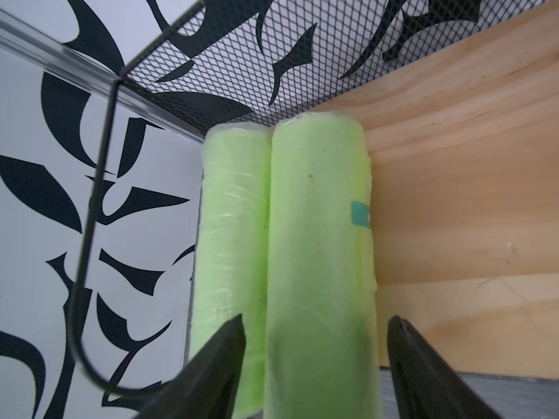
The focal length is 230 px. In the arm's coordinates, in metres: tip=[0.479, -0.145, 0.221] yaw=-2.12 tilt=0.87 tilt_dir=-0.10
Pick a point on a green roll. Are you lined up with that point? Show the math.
Green roll: at (317, 236)
Spot straight below the gripper: (311, 334)
Error right in the image ≈ 0.008 m
Error up in the image ≈ 0.034 m
Image right, in the arm's axes = (cos(yaw), sin(yaw)) = (cos(-2.12), sin(-2.12)) = (-0.522, -0.853)
Image up, in the arm's axes = (-sin(yaw), cos(yaw)) = (0.853, -0.522)
Move = error right × image right + error up × image up = 0.008 × (-0.522, -0.853) + 0.034 × (0.853, -0.522) = (0.025, -0.025) m
Target = tip + move = (0.479, -0.145) + (0.025, -0.025) = (0.504, -0.170) m
Length of the move = √(0.025² + (-0.025)²) = 0.035 m
Lined up (within 0.02 m)? 0.035 ≥ 0.02, so no
